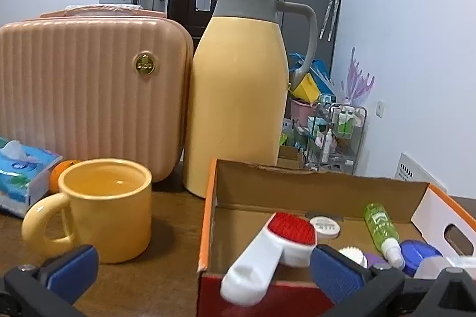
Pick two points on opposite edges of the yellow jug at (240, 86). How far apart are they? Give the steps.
True size ≈ 13.5 cm
Edge pixels: (190, 79), (288, 94)
Apparent size = √((288 - 190)² + (94 - 79)²) = 99 px
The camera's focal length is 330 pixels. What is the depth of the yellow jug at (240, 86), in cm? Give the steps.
Depth = focal length × true size / apparent size = 330 × 13.5 / 99 = 45.0 cm
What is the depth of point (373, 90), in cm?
182.2
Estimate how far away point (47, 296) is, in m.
0.075
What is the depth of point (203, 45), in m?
0.422
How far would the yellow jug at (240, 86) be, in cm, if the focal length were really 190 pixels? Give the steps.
Depth = focal length × true size / apparent size = 190 × 13.5 / 99 = 25.9 cm
